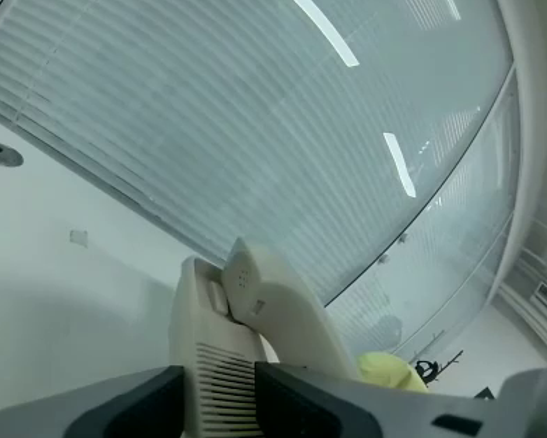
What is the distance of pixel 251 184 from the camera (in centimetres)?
41.1

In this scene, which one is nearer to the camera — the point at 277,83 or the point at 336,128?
the point at 277,83

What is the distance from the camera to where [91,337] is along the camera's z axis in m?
0.100

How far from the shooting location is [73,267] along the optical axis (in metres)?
0.131

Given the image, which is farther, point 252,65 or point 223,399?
point 252,65

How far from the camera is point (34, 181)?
6.09 inches

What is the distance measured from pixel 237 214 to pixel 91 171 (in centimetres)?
28.5

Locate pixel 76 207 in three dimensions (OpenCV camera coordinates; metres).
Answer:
(-0.240, -0.025, 0.191)

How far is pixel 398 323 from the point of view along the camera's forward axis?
0.986 metres

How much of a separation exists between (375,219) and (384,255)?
0.150 metres

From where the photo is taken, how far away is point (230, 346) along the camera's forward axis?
101 mm

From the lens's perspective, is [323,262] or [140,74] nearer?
[140,74]

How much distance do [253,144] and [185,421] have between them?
394 millimetres

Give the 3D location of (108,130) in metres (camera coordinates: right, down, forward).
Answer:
(-0.252, -0.157, 0.268)

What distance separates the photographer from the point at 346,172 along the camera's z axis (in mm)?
489

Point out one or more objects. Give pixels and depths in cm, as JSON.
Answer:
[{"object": "handset", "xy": [281, 311], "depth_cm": 11.7}]

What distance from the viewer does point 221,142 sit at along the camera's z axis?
1.175 ft

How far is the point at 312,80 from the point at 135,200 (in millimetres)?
395
